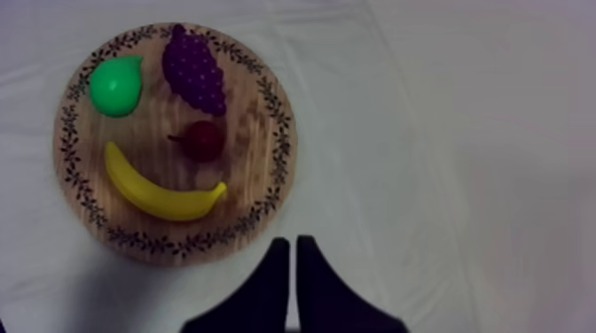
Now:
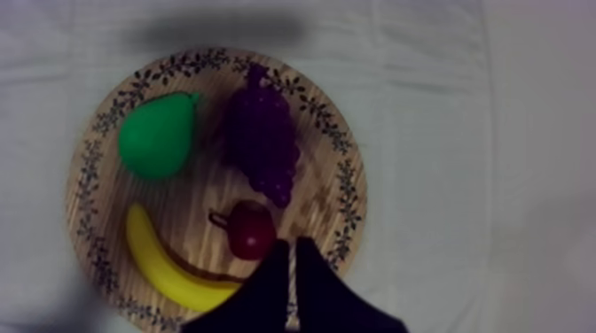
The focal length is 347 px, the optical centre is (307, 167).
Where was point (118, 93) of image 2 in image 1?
[82, 69]
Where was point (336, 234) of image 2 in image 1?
[274, 134]
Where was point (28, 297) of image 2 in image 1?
[28, 265]
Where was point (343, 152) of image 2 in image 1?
[258, 73]
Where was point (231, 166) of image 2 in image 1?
[176, 101]
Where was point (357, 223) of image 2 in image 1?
[289, 122]
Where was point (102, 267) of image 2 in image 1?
[90, 207]
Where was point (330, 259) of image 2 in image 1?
[276, 156]
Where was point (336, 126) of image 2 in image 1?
[247, 56]
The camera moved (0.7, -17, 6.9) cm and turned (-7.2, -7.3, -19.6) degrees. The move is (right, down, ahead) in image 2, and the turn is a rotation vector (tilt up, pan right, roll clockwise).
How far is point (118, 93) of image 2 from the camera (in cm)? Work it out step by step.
Match in image 1: (82, 69)
Lens distortion: too large to triangulate
Depth ≈ 27.6 cm
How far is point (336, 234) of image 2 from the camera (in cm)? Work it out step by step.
Match in image 1: (274, 134)
Lens distortion: small
Corrected for the turn = (274, 134) rotated by (7.2, 7.3, 19.6) degrees = (338, 88)
Disparity in y = 88 - 234 = -146 px
Pixels from centre = 88 - 167 = -79 px
Depth = (focal length * move down - pixels from centre * move ahead) / disparity = (347 * (-17) - (-79) * 6.9) / (-146) = (-5899 - (-545.1)) / (-146) = -5353.9 / (-146) = 36.7 cm
